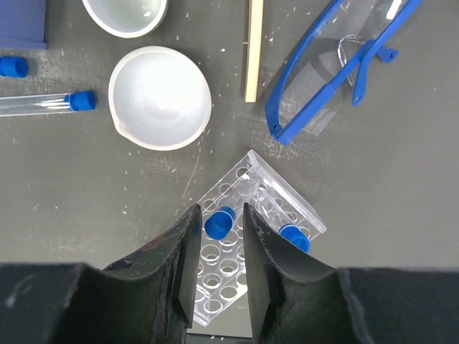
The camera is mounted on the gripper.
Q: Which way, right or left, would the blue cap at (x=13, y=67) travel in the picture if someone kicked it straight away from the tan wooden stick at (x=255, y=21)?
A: left
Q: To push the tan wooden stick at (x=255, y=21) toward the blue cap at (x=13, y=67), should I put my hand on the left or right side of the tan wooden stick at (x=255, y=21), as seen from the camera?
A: right
